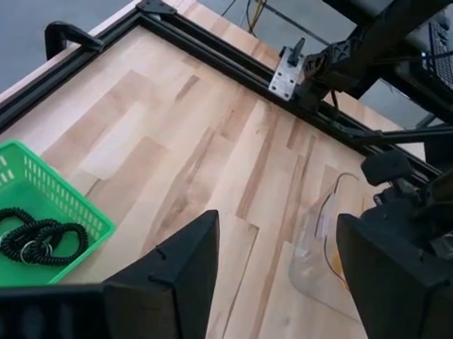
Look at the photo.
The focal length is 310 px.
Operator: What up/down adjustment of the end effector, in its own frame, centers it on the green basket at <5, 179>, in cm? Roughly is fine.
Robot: Down by 7 cm.
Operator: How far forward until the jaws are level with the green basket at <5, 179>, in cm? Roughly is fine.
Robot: 23 cm.
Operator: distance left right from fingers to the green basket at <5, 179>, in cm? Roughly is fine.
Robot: Left by 30 cm.
